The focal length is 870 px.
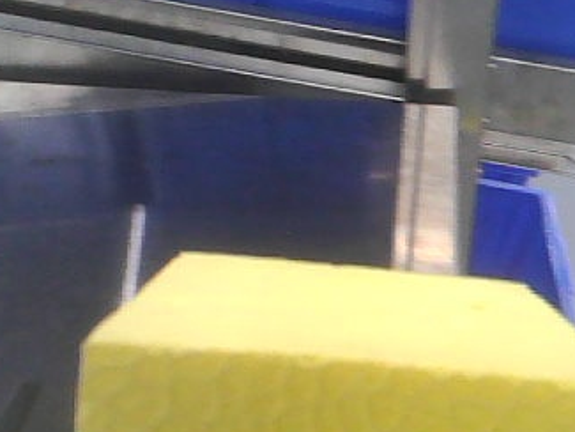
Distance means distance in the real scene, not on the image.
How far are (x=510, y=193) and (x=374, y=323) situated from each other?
4.057 ft

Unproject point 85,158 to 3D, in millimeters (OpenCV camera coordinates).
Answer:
(-135, -39, 601)

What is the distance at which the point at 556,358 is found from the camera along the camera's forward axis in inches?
3.25

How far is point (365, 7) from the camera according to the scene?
28.41 inches

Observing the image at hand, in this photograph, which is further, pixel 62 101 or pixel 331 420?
pixel 62 101

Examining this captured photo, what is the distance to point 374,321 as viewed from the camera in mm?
89

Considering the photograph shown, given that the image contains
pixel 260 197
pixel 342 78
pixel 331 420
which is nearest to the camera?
pixel 331 420

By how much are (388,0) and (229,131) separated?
0.190m

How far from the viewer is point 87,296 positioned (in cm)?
48.0

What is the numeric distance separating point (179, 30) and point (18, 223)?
0.838 ft

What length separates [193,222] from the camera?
539 mm

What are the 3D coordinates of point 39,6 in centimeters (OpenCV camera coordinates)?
(-19.9, -17.0, 72.3)

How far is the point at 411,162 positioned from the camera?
0.593 m

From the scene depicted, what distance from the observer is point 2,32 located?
0.699 metres

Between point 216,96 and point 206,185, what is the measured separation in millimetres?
127

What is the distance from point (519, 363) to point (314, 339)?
1.9 centimetres

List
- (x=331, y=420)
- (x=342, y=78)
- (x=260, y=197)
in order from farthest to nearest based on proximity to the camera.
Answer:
(x=342, y=78) → (x=260, y=197) → (x=331, y=420)

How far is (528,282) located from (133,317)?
126.5 centimetres

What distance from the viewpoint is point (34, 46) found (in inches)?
27.77

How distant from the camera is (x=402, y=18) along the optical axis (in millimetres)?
720

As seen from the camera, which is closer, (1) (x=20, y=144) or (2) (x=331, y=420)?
(2) (x=331, y=420)

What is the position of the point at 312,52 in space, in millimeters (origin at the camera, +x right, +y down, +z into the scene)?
(20, -134, 713)
